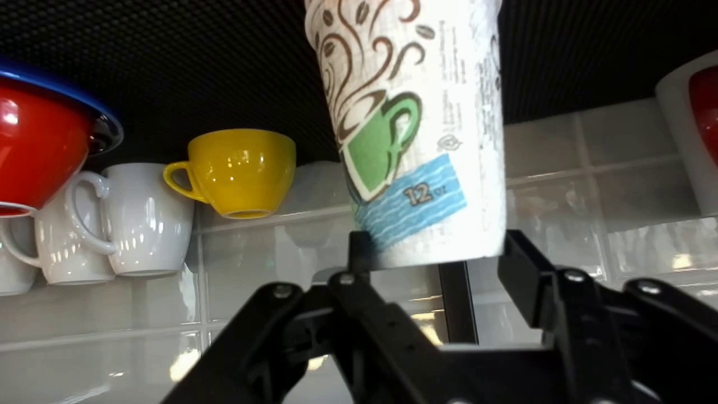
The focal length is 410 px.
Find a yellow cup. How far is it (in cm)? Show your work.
Location: (241, 174)
Edges: (163, 170), (294, 176)
Apparent span = √((294 − 163)² + (176 − 170)²) = 131 px
Actual span ≈ 11.3 cm
Depth = focal length × actual span / apparent span = 410 × 11.3 / 131 = 35.4 cm
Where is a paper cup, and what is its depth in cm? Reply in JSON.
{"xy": [420, 134], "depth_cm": 14.1}
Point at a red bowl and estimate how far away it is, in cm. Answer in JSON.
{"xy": [39, 141], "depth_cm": 21.2}
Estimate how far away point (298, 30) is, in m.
0.208
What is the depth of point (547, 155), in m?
0.379
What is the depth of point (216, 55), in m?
0.221
